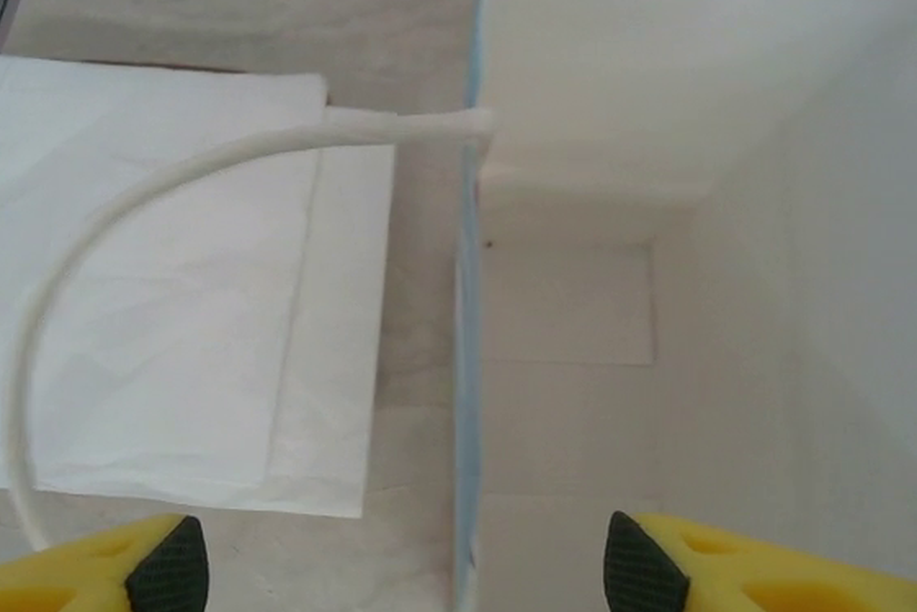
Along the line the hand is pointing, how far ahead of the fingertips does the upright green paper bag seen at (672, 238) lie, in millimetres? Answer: approx. 248 millimetres
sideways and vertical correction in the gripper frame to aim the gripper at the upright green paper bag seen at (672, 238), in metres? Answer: right: 0.142 metres and down: 0.043 metres
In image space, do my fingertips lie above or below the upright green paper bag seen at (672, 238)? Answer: below
